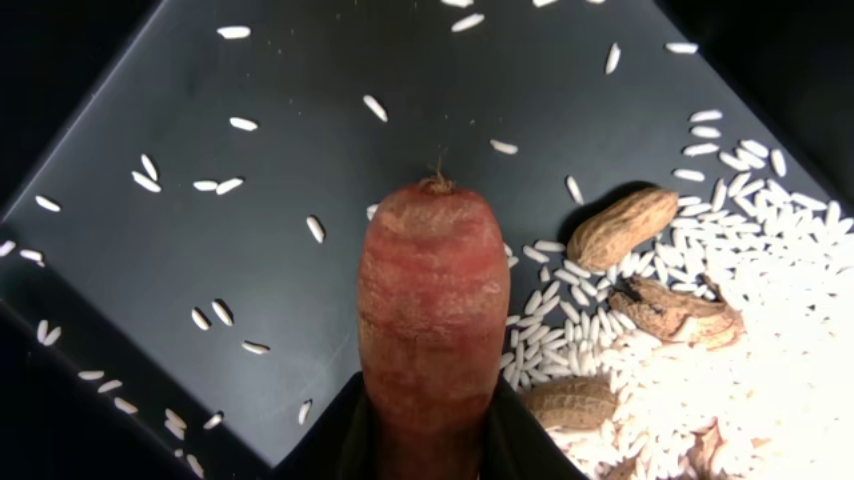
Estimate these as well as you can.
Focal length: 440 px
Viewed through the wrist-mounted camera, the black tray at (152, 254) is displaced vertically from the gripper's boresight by 2 centimetres up.
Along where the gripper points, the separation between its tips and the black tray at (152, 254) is 3 centimetres.
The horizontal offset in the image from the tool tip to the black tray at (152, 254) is 7 centimetres to the left.
